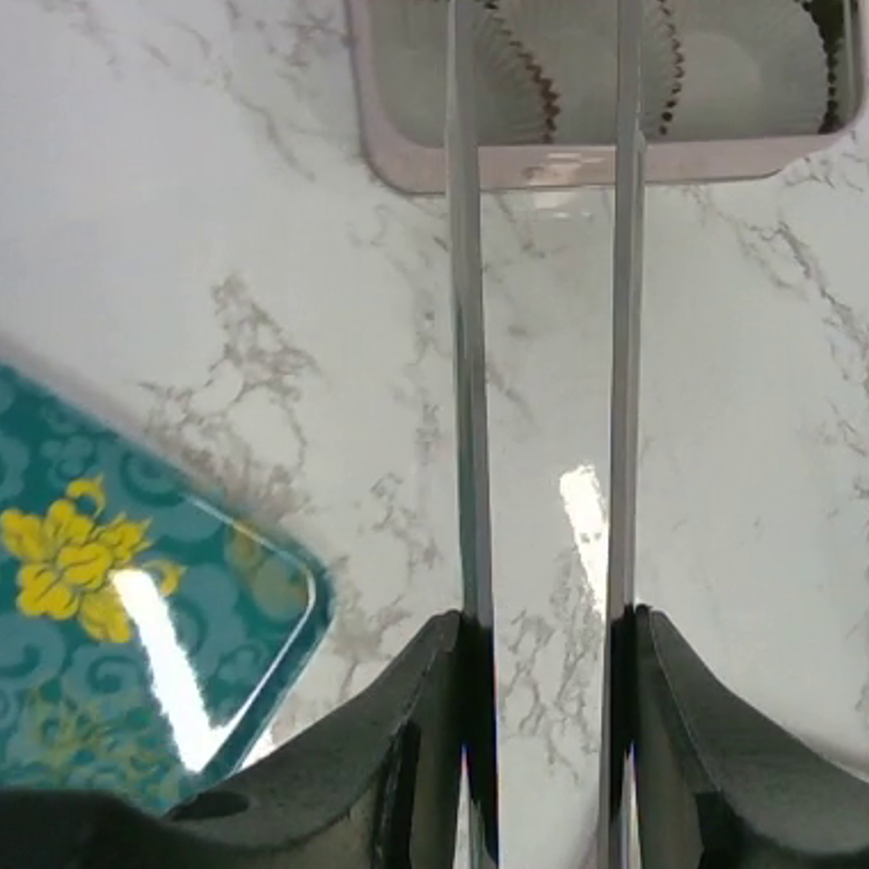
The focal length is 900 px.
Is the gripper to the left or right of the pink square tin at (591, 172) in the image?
left

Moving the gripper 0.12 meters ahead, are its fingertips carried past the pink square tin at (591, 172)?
no

